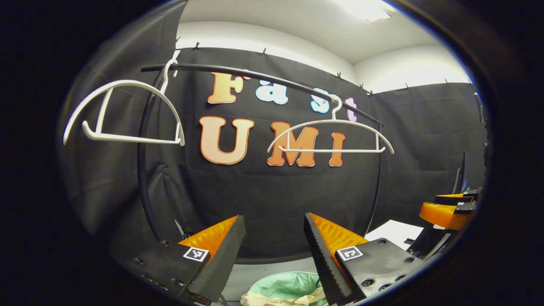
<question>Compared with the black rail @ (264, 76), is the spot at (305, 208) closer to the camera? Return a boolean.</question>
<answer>False</answer>
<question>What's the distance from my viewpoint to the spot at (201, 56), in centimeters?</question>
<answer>77 cm</answer>
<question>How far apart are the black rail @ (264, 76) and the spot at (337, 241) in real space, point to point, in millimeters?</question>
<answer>368 mm</answer>
